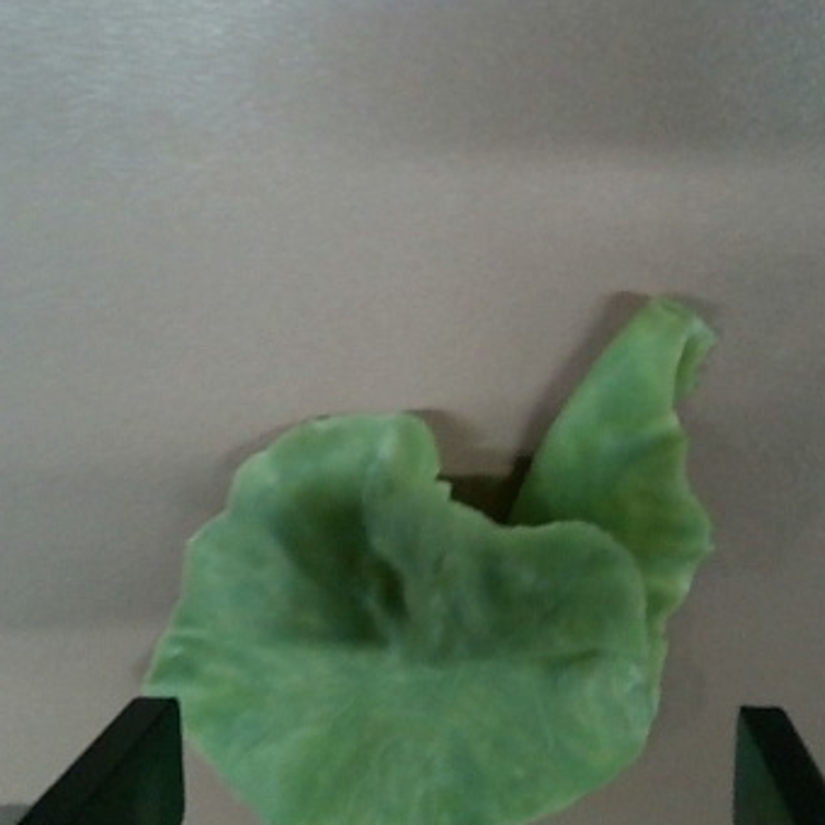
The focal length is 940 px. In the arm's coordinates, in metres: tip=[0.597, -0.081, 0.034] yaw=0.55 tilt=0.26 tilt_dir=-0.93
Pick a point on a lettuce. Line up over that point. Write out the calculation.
Lettuce: at (428, 653)
Where the gripper would land: (462, 708)
Error right in the image ≈ -0.006 m
Error up in the image ≈ 0.009 m
Image right, in the arm's axes = (cos(yaw), sin(yaw)) = (cos(0.55), sin(0.55)) = (0.853, 0.523)
Image up, in the arm's axes = (-sin(yaw), cos(yaw)) = (-0.523, 0.853)
Move = error right * image right + error up * image up = -0.006 * (0.853, 0.523) + 0.009 * (-0.523, 0.853) = (-0.010, 0.005) m
Target = tip + move = (0.597, -0.081) + (-0.010, 0.005) = (0.587, -0.076) m
Length of the move = sqrt((-0.010)^2 + 0.005^2) = 0.011 m
Lined up to begin with (within 0.02 m)? 0.011 < 0.02, so yes
